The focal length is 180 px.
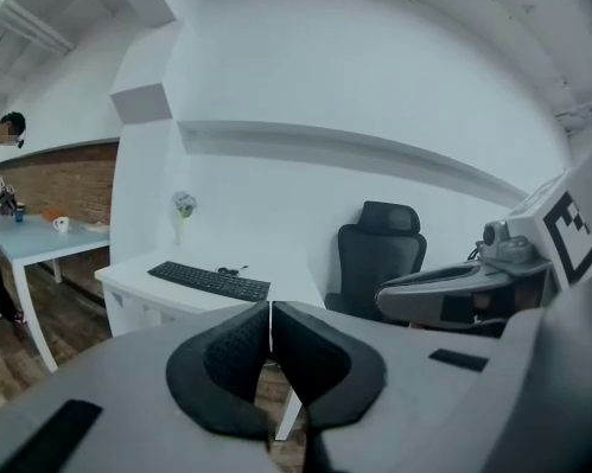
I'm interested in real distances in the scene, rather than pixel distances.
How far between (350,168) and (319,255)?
0.464 meters

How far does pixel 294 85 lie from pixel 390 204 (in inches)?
28.21

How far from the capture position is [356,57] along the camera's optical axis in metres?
0.633

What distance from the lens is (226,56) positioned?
591mm

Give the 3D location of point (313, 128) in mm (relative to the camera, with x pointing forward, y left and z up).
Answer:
(710, -91, 473)

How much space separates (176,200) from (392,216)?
3.444 feet

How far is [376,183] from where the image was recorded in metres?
0.870

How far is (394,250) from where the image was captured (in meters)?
0.831

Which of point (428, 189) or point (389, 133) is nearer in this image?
point (389, 133)

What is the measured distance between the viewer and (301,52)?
61.6 cm

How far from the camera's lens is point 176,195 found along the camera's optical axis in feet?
2.494

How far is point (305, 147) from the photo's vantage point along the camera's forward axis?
0.824 m

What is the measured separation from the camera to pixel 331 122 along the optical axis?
689mm

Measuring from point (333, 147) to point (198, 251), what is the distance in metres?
0.858

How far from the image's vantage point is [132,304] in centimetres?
46.8

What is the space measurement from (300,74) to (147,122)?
2.694 feet

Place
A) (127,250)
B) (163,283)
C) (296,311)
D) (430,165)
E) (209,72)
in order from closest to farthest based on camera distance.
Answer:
1. (296,311)
2. (163,283)
3. (209,72)
4. (127,250)
5. (430,165)

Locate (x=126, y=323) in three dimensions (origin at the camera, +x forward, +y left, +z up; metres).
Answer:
(0.468, 0.614, -0.353)

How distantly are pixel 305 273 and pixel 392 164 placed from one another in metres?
0.708

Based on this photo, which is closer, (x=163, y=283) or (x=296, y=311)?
(x=296, y=311)

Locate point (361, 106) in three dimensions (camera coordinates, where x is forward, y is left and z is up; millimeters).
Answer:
(682, -318, 580)

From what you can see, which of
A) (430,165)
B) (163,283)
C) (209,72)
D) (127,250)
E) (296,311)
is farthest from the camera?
(430,165)

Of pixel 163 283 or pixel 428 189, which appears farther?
pixel 428 189
